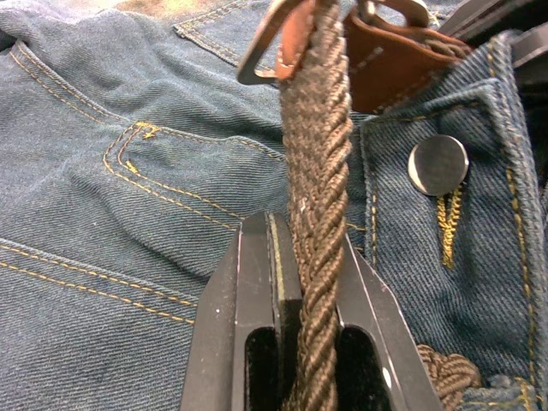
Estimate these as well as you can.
Input: Work out how far the spot at pixel 216,307 is from the camera's viewpoint.
Output: About 2.4 inches.
Input: Depth reading at the spot at pixel 106,340?
Output: About 3.9 inches.
Input: Could you estimate how far the spot at pixel 339,259 is from the camera?
Output: About 2.4 inches.
Input: Guess how far the spot at pixel 425,122 is from the lens.
Output: About 3.8 inches.
Input: Find the distance between the spot at pixel 379,179 and the camera.
Output: About 4.0 inches.
